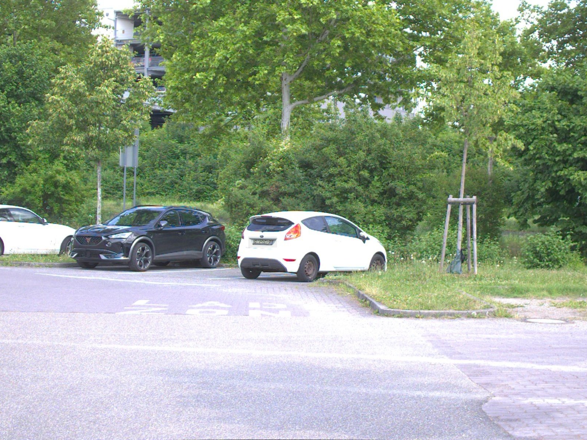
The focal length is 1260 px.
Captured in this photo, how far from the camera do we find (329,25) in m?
44.3

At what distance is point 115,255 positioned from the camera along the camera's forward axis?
28.3 meters

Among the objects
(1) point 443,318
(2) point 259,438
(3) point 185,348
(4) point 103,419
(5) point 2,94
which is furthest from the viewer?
(5) point 2,94

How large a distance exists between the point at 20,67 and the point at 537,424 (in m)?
37.9

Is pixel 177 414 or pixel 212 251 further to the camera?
pixel 212 251

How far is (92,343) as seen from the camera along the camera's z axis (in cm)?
1283

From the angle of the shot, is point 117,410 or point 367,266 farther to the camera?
point 367,266

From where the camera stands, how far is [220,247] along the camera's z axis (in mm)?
30840

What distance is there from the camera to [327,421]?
27.7 ft

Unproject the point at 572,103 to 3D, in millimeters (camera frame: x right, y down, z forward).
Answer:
(6786, -2818, 30746)

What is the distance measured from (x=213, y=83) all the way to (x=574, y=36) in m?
12.3

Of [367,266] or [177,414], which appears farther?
[367,266]

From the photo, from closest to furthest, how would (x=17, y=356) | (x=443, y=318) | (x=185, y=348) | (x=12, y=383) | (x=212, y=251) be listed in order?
(x=12, y=383), (x=17, y=356), (x=185, y=348), (x=443, y=318), (x=212, y=251)

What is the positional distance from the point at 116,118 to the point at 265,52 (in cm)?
1364

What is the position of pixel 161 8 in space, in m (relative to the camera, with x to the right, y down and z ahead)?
(-4.83, -7.68, 45.90)

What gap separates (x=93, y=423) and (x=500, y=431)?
106 inches

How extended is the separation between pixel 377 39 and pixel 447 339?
30.1 metres

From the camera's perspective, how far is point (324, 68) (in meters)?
44.0

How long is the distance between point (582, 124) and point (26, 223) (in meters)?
14.0

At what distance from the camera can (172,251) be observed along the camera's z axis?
1161 inches

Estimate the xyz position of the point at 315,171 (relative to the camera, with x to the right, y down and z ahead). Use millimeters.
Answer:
(652, -1413, 36901)

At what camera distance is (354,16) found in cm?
4204

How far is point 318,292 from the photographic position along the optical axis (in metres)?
22.3
